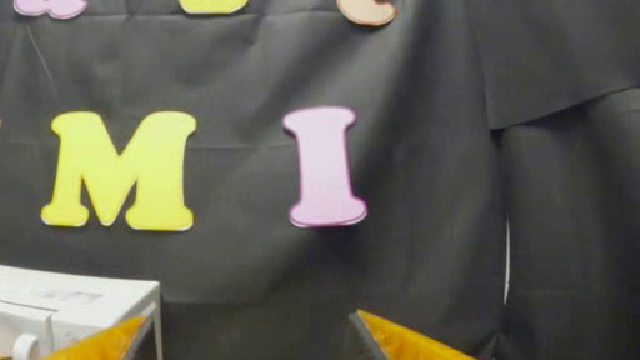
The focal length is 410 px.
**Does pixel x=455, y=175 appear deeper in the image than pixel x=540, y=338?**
yes

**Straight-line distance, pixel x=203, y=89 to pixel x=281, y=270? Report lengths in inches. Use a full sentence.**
As the crow flies, pixel x=203, y=89 to pixel x=281, y=270 is 19.3 inches.

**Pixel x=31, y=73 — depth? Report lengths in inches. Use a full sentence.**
The distance between the camera and pixel x=31, y=73 comes out to 30.2 inches.

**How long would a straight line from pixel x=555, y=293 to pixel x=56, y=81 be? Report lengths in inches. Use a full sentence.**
A straight line from pixel x=555, y=293 to pixel x=56, y=81 would be 49.5 inches long.

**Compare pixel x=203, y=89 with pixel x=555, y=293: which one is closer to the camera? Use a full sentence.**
Of pixel x=555, y=293 and pixel x=203, y=89, the one nearer the lens is pixel x=555, y=293.

